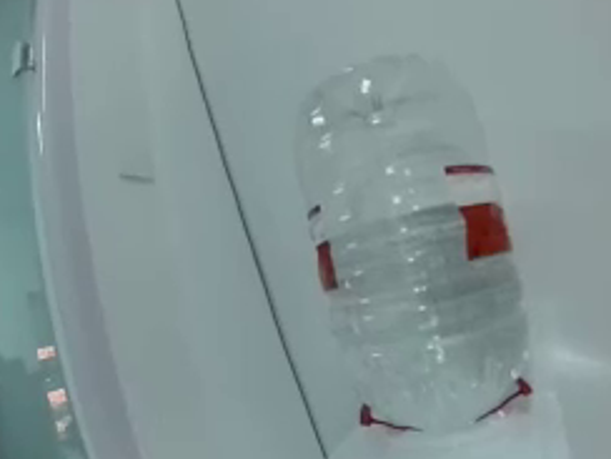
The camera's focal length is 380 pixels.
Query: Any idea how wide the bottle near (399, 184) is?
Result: roughly 22.5 cm
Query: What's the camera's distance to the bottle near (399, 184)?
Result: roughly 39.4 cm
